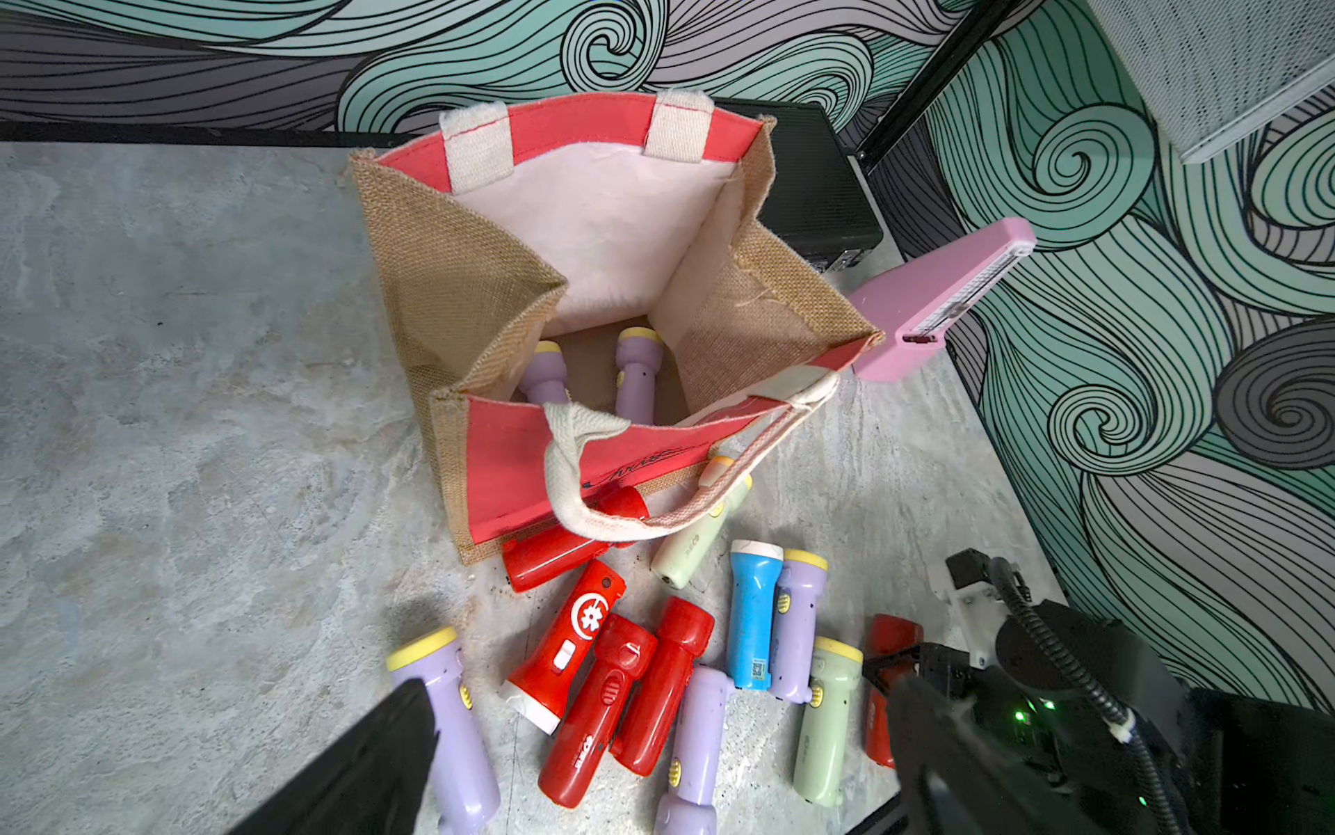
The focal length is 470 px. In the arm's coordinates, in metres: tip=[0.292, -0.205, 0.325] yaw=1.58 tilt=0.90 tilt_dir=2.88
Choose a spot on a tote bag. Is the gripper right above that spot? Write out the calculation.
Tote bag: at (463, 289)
Spot straight below the gripper: (529, 642)
Error right in the picture ~ -0.068 m
Error up in the picture ~ 0.179 m
Picture right, in the arm's axes = (cos(yaw), sin(yaw)) = (cos(1.58), sin(1.58)) = (-0.009, 1.000)
Picture up, in the arm's axes = (-sin(yaw), cos(yaw)) = (-1.000, -0.009)
Move = error right * picture right + error up * picture up = -0.068 * (-0.009, 1.000) + 0.179 * (-1.000, -0.009) = (-0.178, -0.070) m
Target = tip + move = (0.292, -0.205) + (-0.178, -0.070) = (0.114, -0.275) m
Distance to move = sqrt((-0.178)**2 + (-0.070)**2) = 0.191 m
Lined up (within 0.02 m)? 0.191 >= 0.02, so no
